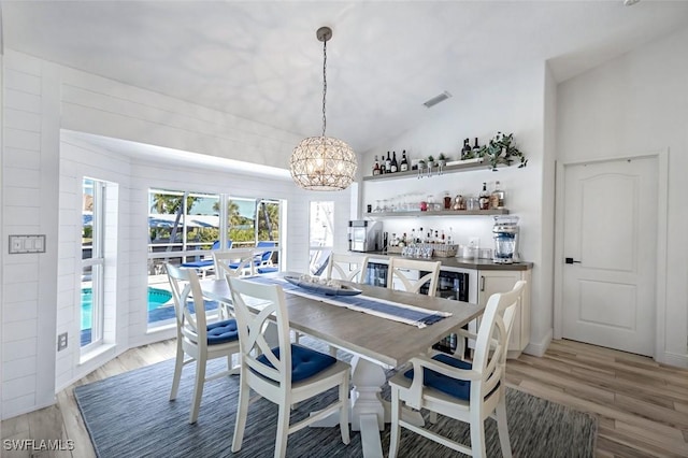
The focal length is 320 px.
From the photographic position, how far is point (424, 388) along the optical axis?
5.35 feet

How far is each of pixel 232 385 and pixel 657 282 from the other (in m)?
4.22

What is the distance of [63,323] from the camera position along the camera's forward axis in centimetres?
267

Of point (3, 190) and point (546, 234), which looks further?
point (546, 234)

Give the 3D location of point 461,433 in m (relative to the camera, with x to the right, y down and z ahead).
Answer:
(0.75, 1.31, 2.06)

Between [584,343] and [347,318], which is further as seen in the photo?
[584,343]

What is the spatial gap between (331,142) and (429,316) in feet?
4.56

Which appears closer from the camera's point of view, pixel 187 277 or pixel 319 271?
pixel 187 277

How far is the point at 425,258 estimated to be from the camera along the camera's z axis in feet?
12.1

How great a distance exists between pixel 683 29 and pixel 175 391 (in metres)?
5.64

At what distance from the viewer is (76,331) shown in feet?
9.23

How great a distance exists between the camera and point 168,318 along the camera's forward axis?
12.9 ft

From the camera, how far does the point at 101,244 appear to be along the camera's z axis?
3.27 m

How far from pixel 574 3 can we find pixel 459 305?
2.64m

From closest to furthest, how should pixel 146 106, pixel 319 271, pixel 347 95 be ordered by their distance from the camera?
pixel 146 106, pixel 347 95, pixel 319 271

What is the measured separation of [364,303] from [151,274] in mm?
2803

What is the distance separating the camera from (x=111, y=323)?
10.7 feet

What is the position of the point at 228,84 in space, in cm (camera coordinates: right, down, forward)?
(-105, -132, 293)

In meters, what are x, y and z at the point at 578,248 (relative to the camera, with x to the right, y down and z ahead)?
(2.74, 0.23, 3.75)

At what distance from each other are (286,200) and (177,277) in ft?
9.80

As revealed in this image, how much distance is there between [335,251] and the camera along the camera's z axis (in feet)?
17.0

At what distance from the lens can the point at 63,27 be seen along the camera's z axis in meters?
2.12

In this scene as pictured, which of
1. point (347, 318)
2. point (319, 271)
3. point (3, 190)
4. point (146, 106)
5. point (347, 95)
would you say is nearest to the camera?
point (347, 318)
